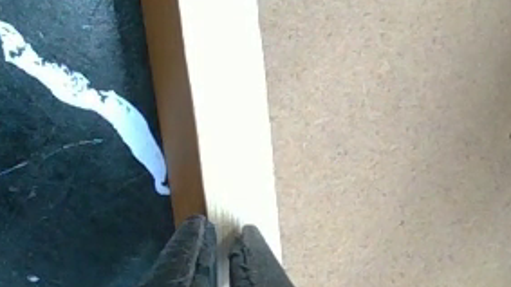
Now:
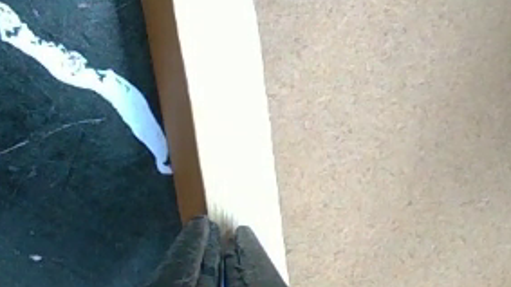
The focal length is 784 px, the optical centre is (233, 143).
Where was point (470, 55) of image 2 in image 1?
[460, 78]
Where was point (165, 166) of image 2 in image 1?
[163, 187]
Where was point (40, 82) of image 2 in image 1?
[42, 102]
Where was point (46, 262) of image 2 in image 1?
[43, 283]
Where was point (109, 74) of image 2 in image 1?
[110, 95]
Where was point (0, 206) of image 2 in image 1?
out of view
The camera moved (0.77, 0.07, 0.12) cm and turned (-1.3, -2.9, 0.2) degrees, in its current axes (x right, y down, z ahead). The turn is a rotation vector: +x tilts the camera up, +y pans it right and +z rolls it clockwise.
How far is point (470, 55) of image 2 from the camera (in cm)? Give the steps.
Same point in image 1: (460, 78)
Lens distortion: small
Corrected for the turn = (460, 78) rotated by (1.3, 2.9, -0.2) degrees = (504, 58)
Parallax in x = 504 - 470 = 34 px
Pixels from centre = 504 - 233 = 271 px
Depth = (focal length * move right - pixels from centre * move ahead) / parallax = (784 * 0.77 - 271 * 0.12) / 34 = (603.68 - 32.52) / 34 = 571.16 / 34 = 16.8 cm
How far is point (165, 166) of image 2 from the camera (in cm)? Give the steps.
Same point in image 1: (163, 187)
Lens distortion: small
Corrected for the turn = (163, 187) rotated by (1.3, 2.9, -0.2) degrees = (203, 169)
Parallax in x = 203 - 165 = 38 px
Pixels from centre = 203 - 233 = -30 px
Depth = (focal length * move right - pixels from centre * move ahead) / parallax = (784 * 0.77 - (-30) * 0.12) / 38 = (603.68 - (-3.6)) / 38 = 607.28 / 38 = 16.0 cm
